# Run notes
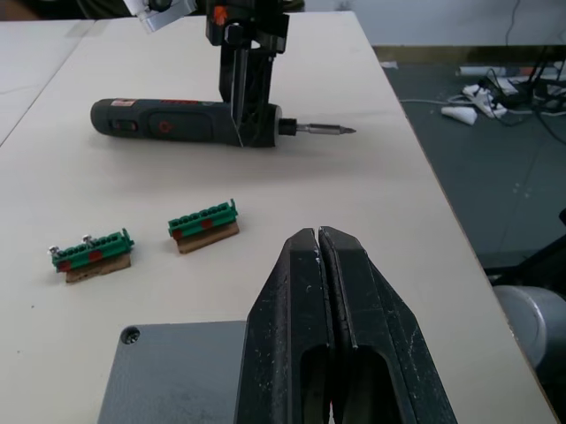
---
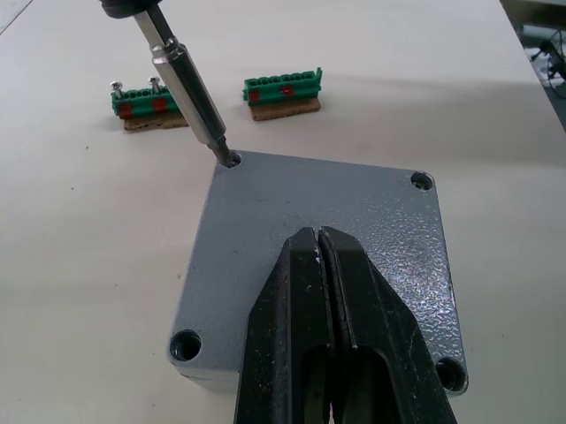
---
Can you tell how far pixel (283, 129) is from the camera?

about 201 mm

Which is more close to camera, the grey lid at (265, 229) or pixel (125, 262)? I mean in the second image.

the grey lid at (265, 229)

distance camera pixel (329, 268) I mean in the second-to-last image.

about 73 mm

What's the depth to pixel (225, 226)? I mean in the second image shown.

about 106 mm

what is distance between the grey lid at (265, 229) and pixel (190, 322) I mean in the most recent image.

about 34 mm

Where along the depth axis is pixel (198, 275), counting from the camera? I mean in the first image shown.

about 219 mm

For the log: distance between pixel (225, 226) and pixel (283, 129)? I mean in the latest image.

about 110 mm

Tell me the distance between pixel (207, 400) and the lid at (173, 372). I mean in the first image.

about 17 mm

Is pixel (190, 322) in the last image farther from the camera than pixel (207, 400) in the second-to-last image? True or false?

false

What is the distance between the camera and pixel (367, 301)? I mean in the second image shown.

about 64 mm

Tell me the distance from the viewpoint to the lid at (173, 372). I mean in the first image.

about 129 mm

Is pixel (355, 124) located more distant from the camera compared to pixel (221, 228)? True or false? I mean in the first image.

true

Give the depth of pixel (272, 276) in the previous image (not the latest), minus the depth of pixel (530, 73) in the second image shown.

-169 mm

